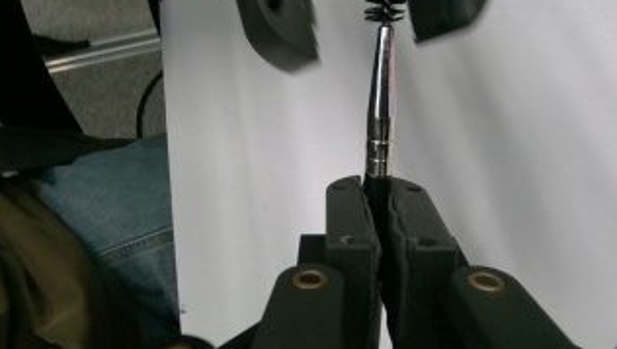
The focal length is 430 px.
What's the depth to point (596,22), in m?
~0.234 m
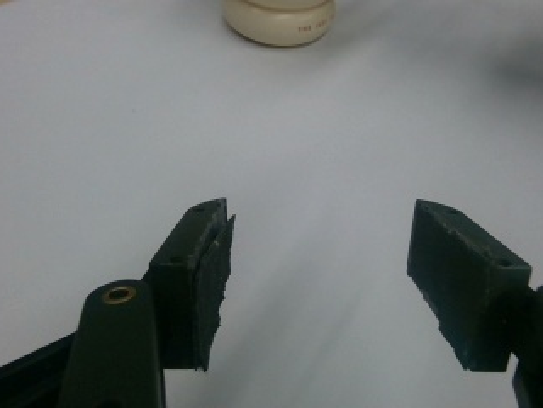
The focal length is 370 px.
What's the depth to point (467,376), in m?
~0.173 m
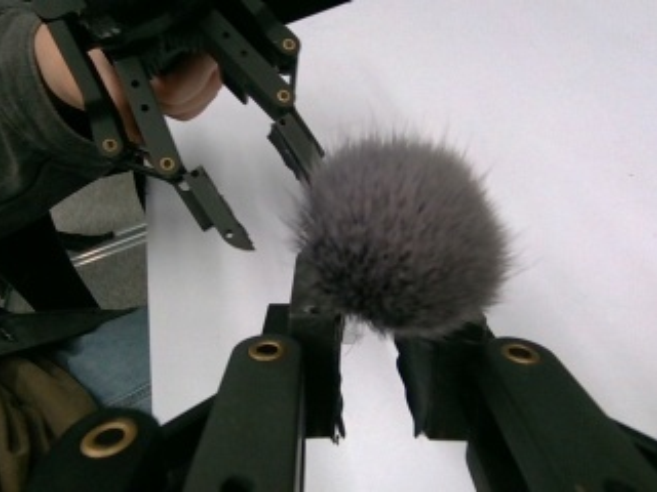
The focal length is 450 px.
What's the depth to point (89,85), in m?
~0.175 m
